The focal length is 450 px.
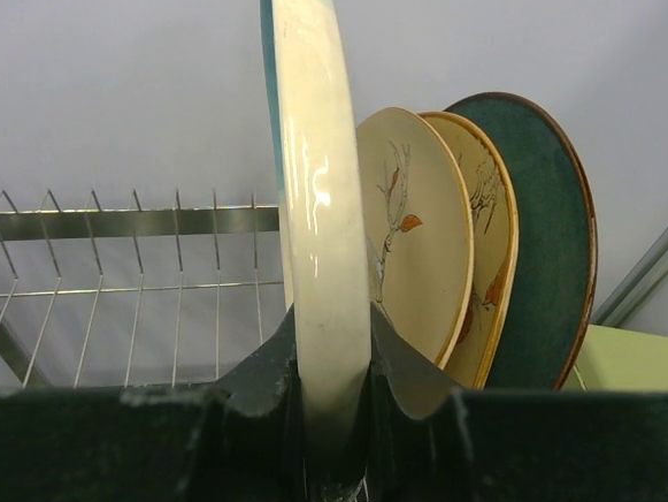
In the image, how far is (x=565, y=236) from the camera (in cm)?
19.2

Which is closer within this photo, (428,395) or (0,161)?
(428,395)

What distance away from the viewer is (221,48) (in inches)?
12.61

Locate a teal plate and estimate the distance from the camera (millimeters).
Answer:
[552,236], 198 millimeters

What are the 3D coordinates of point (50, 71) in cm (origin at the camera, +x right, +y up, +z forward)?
(-19.9, 12.5, 31.6)

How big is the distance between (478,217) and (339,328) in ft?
0.500

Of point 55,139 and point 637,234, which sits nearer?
point 55,139

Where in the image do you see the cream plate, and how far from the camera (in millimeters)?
(316,259), 81 millimeters

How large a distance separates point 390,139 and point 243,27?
0.453 ft

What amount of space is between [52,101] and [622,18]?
44.1 centimetres

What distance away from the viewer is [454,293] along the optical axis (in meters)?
0.191

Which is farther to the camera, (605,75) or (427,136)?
(605,75)

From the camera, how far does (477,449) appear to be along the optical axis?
3.1 centimetres

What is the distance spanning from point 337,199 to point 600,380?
52.9 cm

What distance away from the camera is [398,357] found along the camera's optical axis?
9.5cm

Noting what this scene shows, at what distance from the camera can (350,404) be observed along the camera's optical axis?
86mm

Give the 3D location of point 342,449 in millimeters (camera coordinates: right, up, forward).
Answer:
(2, -39, 89)

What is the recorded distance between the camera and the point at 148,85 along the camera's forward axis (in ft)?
1.091

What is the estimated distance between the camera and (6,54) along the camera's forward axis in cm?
30.5

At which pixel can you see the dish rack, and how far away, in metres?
(121, 219), 0.361 metres
